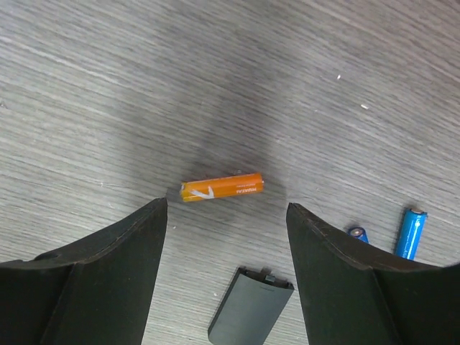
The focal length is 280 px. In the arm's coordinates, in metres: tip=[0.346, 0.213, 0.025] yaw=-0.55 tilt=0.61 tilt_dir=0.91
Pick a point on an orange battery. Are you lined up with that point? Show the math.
Orange battery: at (232, 186)
Where the gripper would land if it went straight down: (224, 200)
Gap right in the picture ≈ 0.003 m
Gap up in the picture ≈ 0.012 m
Picture right, in the arm's axes = (cos(yaw), sin(yaw)) = (cos(-0.55), sin(-0.55)) = (0.853, -0.523)
Picture up, in the arm's axes = (-sin(yaw), cos(yaw)) = (0.523, 0.853)
Move = gap right × picture right + gap up × picture up = 0.003 × (0.853, -0.523) + 0.012 × (0.523, 0.853) = (0.009, 0.009) m
Goal = tip + move = (0.346, 0.213) + (0.009, 0.009) = (0.355, 0.222) m
Distance to move = √(0.009² + 0.009²) = 0.013 m
Lined up (within 0.02 m)? 0.013 < 0.02, so yes
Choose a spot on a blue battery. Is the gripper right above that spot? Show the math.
Blue battery: at (414, 217)
Where the gripper would land if it went straight down: (224, 200)
Gap right in the picture ≈ 0.111 m
Gap up in the picture ≈ -0.011 m
Picture right, in the arm's axes = (cos(yaw), sin(yaw)) = (cos(-0.55), sin(-0.55)) = (0.853, -0.523)
Picture up, in the arm's axes = (-sin(yaw), cos(yaw)) = (0.523, 0.853)
Move = gap right × picture right + gap up × picture up = 0.111 × (0.853, -0.523) + (-0.011) × (0.523, 0.853) = (0.089, -0.067) m
Goal = tip + move = (0.346, 0.213) + (0.089, -0.067) = (0.435, 0.146) m
Distance to move = √(0.089² + (-0.067)²) = 0.111 m
Lined up (within 0.02 m)? 0.111 ≥ 0.02, so no
